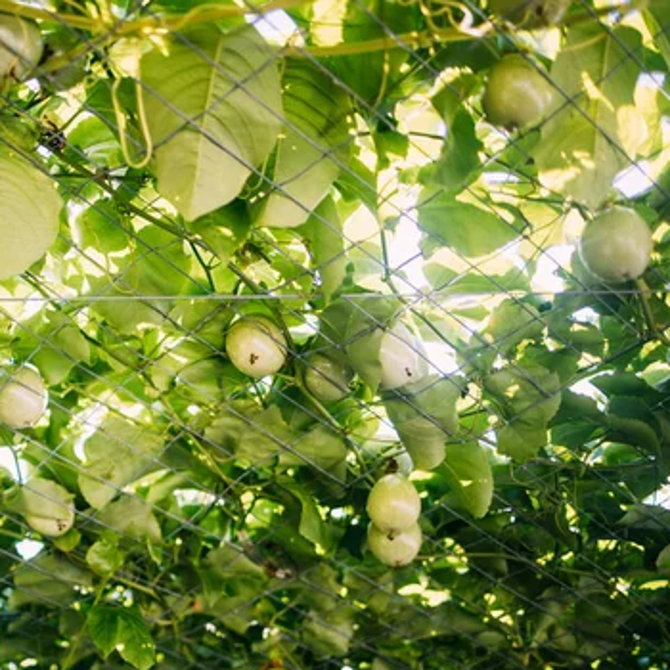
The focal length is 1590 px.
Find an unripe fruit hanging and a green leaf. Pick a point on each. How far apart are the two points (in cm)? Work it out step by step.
Unripe fruit hanging: pixel (2, 48), depth ≈ 128.4 cm
Green leaf: pixel (209, 113), depth ≈ 129.8 cm
Difference in the image plane ≈ 17.5 cm
Depth difference = 129.8 - 128.4 = 1.4 cm
Distance = √(difference in the image plane² + depth difference²) = √(17.5² + 1.4²) = 17.6 cm
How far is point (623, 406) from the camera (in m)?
1.652
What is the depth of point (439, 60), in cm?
133.7
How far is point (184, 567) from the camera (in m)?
1.960
